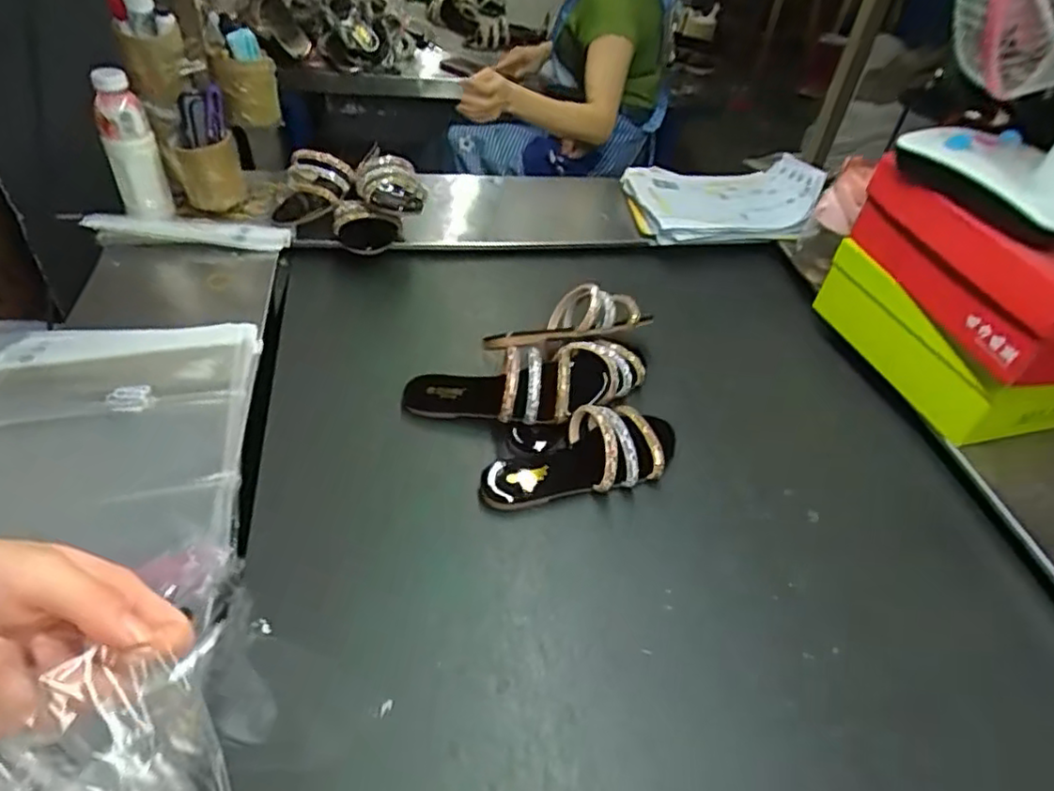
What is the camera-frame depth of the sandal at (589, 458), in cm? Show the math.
Edge pixels: (481, 473), (676, 436)
True span across the view: about 22.4 cm
Span in the image = sqrt((676 - 481)^2 + (473 - 436)^2) = 198 px
Focal length: about 650 px
Depth = focal length * true span / span in the image = 650 * 22.4 / 198 = 73.5 cm
